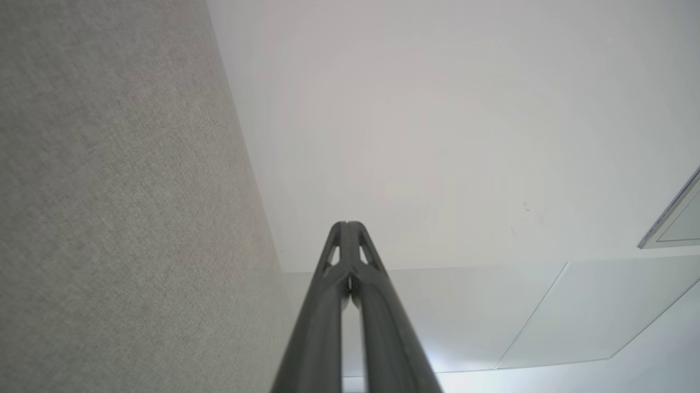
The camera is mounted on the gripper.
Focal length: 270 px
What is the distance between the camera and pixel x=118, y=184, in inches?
6.5
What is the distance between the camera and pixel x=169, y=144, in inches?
8.5
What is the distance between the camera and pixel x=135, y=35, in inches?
7.3
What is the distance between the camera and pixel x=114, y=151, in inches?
6.4
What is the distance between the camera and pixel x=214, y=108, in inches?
11.9
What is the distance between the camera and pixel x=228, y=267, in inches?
12.3
